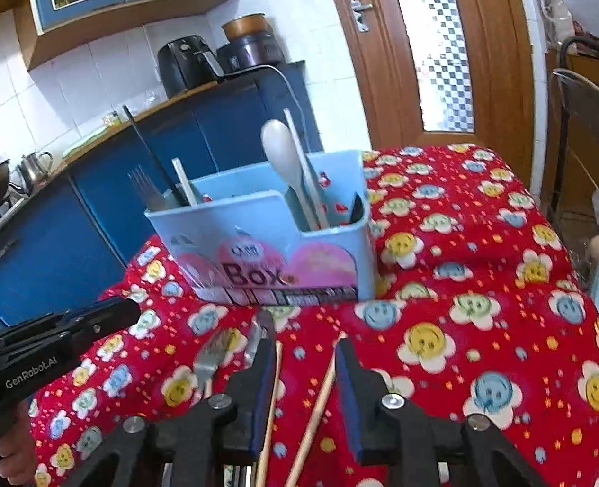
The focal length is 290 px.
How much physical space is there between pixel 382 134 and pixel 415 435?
4.966 feet

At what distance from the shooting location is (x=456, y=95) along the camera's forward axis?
42.16 inches

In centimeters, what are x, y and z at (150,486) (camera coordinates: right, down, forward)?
(-3.8, 5.8, 4.5)

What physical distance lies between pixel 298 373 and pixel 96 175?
29.46 inches

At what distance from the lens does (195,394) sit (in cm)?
19.4

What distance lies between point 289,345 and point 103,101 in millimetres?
1369

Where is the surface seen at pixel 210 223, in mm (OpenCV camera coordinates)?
(-67, -16, 214)

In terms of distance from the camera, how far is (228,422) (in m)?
0.066

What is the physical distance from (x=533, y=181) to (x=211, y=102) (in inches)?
57.85

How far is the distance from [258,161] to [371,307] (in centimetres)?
106.9

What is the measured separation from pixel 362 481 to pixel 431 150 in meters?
0.467

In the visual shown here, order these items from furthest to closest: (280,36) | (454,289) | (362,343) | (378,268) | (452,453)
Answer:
(280,36), (378,268), (454,289), (362,343), (452,453)

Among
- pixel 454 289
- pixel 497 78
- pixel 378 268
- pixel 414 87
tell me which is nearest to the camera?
pixel 454 289

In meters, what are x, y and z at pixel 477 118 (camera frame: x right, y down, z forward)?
(0.812, -0.606, 1.078)

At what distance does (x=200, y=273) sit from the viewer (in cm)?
25.7

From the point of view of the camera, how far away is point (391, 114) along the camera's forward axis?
1292 mm

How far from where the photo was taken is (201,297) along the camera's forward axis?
0.957 ft

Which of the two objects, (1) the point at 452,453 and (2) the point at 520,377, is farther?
(2) the point at 520,377

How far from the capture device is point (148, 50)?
3.564 ft

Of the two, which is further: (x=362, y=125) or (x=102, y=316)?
(x=362, y=125)

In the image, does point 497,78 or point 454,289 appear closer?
point 454,289

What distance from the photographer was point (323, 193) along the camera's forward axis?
9.68 inches

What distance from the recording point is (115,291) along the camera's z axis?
1.166 feet
